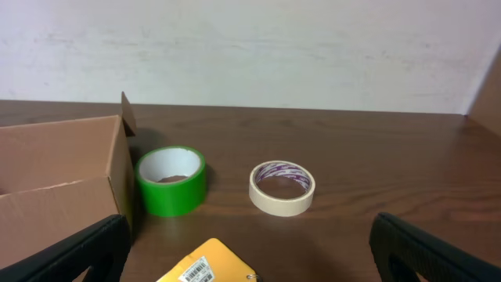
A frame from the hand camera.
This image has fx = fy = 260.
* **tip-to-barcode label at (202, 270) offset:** left by 44mm / down by 142mm / forward by 95mm
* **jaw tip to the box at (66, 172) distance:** 355mm
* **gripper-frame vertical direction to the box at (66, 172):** down
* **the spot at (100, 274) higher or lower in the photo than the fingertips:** lower
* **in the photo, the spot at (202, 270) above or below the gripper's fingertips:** below
